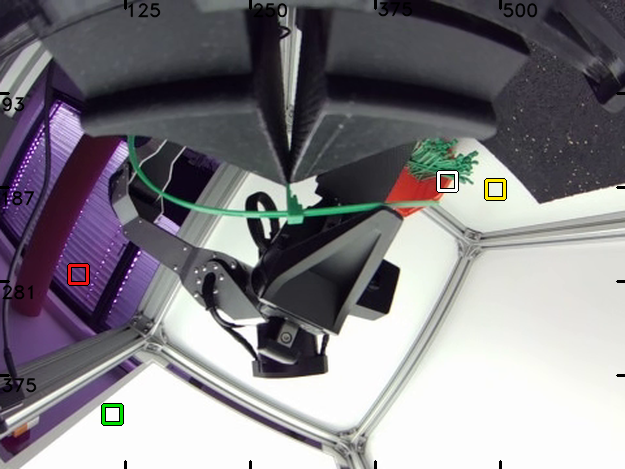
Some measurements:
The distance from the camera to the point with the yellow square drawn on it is 57 centimeters.
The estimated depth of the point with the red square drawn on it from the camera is 219 centimeters.
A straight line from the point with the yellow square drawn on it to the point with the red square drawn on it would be 314 centimeters long.
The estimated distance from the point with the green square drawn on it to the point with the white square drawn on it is 78 centimeters.
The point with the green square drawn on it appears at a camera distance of 38 centimeters.
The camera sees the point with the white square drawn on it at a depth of 53 centimeters.
